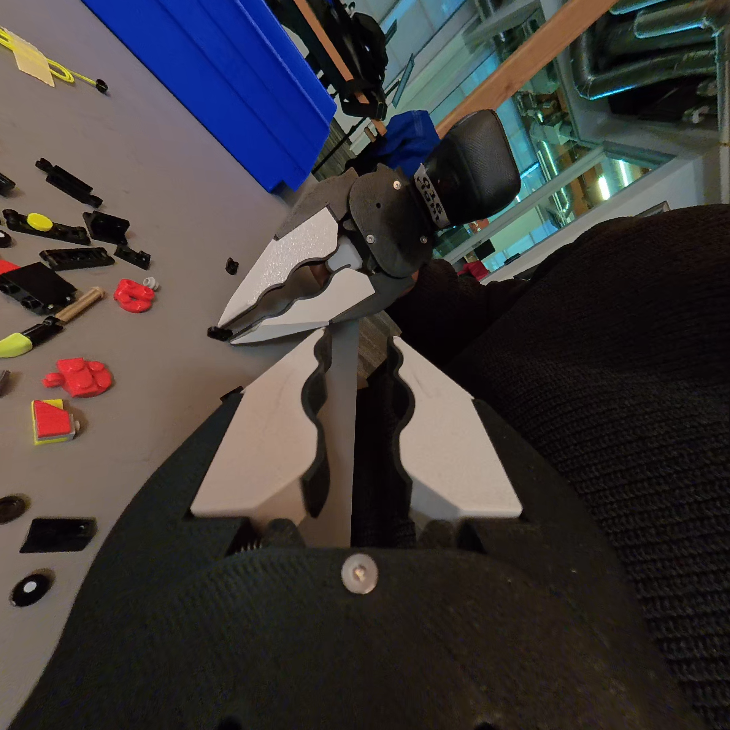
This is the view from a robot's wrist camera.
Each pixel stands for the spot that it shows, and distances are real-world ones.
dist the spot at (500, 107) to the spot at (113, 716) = 261.6 in
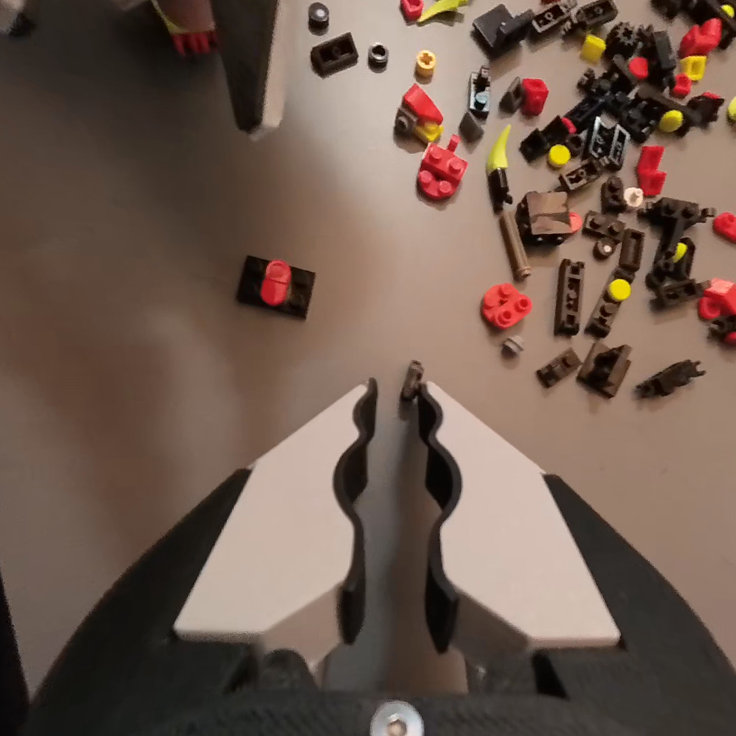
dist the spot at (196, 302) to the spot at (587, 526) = 5.5 in
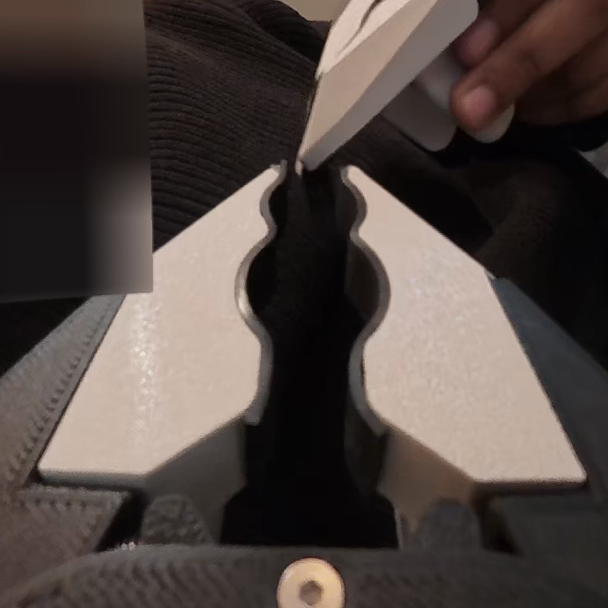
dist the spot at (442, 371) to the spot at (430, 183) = 9.3 in
